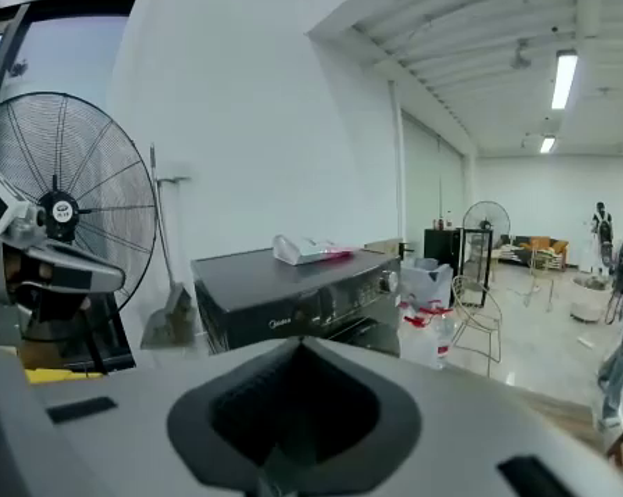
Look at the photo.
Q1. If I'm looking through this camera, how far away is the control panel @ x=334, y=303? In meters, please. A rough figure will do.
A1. 0.50 meters

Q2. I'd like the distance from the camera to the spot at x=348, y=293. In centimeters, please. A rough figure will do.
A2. 52 centimeters

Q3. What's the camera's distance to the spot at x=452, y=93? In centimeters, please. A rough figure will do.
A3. 224 centimeters

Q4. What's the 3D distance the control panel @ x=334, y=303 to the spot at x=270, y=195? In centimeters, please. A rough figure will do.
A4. 88 centimeters

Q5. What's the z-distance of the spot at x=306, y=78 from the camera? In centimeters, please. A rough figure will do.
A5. 123 centimeters

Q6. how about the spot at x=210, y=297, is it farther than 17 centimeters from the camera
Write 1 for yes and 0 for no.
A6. 1

